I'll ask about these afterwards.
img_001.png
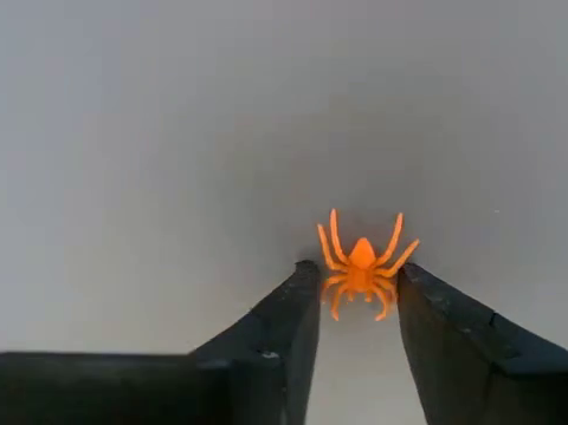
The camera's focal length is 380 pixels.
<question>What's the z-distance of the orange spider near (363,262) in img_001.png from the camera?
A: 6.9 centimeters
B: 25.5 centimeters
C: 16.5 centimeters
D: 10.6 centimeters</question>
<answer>D</answer>
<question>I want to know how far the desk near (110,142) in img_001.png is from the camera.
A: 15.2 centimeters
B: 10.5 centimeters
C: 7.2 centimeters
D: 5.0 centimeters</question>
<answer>B</answer>
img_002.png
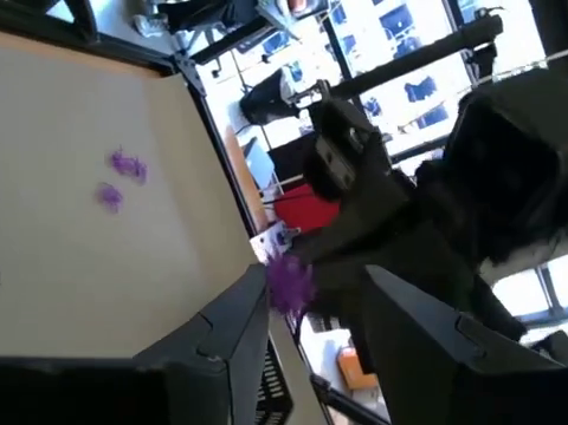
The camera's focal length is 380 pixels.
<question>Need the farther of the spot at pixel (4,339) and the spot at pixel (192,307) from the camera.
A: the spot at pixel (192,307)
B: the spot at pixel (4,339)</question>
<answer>A</answer>
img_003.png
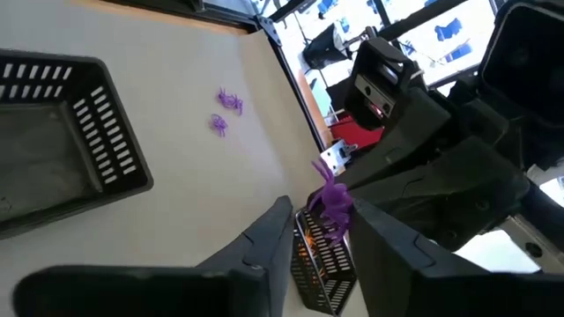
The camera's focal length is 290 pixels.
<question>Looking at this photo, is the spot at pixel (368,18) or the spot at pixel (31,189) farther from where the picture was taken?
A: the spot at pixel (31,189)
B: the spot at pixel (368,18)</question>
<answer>B</answer>
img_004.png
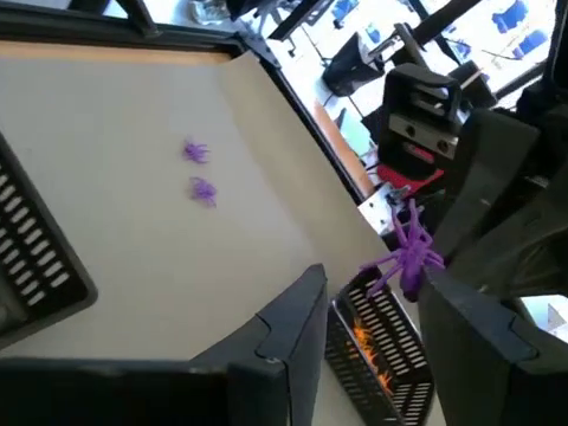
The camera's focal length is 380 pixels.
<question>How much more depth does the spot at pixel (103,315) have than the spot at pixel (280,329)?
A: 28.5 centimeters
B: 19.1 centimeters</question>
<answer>B</answer>
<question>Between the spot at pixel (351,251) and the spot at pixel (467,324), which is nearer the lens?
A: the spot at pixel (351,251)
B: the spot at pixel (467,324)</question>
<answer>B</answer>
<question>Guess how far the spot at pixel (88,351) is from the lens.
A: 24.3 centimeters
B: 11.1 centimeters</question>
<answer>A</answer>
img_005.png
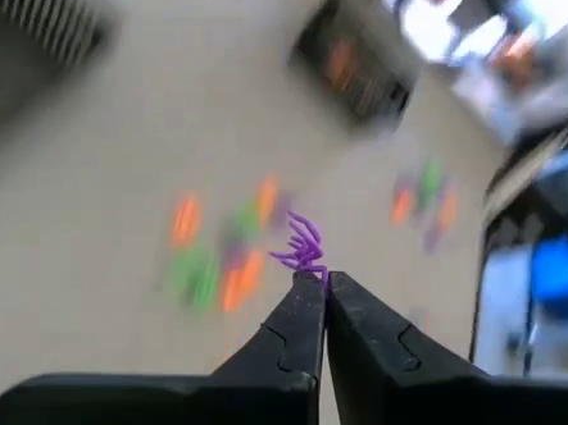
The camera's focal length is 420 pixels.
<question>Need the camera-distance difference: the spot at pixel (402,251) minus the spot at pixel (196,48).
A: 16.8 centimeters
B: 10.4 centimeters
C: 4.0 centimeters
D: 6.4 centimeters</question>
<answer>B</answer>
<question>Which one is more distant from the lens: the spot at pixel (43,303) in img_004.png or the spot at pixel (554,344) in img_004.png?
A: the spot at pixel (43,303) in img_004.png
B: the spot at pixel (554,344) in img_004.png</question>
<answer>A</answer>
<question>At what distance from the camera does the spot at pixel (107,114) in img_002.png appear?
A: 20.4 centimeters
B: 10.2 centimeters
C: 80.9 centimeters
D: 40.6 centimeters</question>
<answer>D</answer>
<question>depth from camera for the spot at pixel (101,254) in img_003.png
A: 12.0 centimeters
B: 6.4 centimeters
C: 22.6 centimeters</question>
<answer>C</answer>
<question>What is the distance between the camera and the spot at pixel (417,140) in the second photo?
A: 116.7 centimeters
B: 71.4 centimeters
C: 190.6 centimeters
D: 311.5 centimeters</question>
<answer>D</answer>
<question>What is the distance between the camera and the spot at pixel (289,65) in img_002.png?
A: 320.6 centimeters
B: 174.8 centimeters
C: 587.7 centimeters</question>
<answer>A</answer>
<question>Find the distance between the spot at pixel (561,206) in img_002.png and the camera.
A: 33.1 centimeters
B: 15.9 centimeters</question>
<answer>B</answer>
